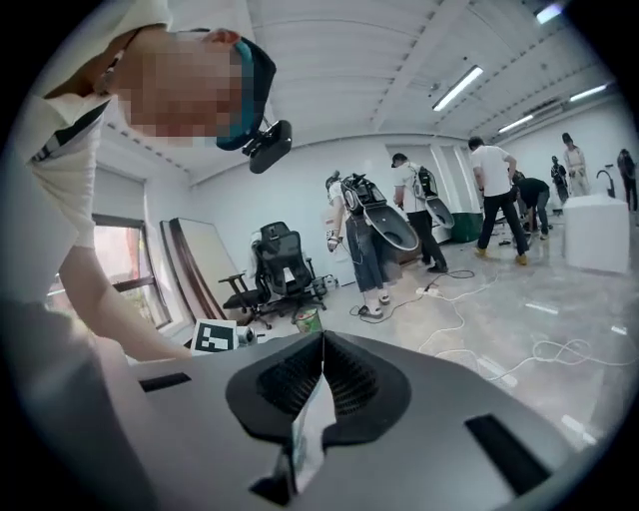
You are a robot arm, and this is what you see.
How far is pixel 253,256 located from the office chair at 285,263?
0.46 m
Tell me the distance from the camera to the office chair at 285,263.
1.85 m
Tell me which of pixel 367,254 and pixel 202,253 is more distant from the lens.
pixel 202,253
